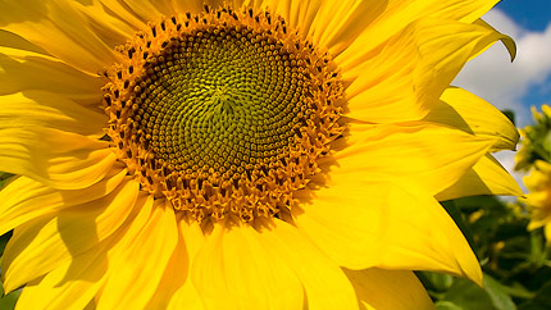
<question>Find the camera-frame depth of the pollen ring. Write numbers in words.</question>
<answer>thirty centimetres</answer>
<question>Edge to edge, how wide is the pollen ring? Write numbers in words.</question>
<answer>nine centimetres</answer>
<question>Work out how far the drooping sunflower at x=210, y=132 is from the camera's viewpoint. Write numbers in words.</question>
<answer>twenty-nine centimetres</answer>
